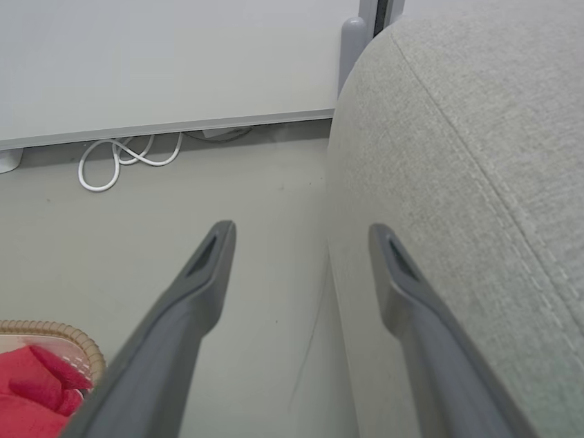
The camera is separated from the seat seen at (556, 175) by 0.122 m.
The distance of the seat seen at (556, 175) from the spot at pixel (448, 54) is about 0.116 m.
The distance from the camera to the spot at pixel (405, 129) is 0.191 m.
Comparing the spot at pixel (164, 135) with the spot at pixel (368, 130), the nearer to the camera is the spot at pixel (368, 130).
